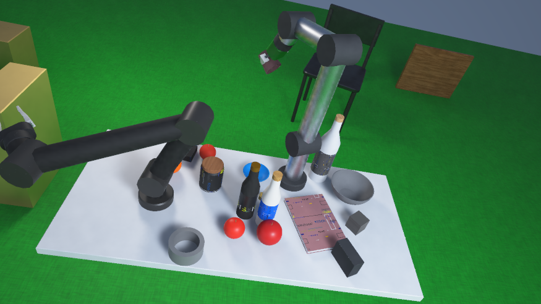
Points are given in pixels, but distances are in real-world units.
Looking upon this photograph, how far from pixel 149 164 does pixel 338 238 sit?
26.57 inches

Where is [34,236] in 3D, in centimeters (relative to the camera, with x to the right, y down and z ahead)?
(-115.6, 41.6, 179.1)

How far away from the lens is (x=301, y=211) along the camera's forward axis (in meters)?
1.308

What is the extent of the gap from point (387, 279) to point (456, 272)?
1231mm

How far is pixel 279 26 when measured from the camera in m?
1.238

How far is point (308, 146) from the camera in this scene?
1267 mm

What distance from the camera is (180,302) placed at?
5.543 feet

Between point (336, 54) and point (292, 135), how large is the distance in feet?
1.166

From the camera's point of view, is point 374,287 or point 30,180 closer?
point 30,180

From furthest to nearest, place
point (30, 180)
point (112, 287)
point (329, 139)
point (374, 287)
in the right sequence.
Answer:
1. point (112, 287)
2. point (329, 139)
3. point (374, 287)
4. point (30, 180)

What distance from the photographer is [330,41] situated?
39.82 inches

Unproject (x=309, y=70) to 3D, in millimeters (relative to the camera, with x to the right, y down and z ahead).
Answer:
(289, -607, 2707)

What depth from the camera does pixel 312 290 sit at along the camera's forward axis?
73.51 inches

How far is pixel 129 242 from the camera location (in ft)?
3.600

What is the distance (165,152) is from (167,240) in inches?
11.02

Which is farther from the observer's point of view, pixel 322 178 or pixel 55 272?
pixel 55 272

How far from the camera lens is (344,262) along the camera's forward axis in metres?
1.152
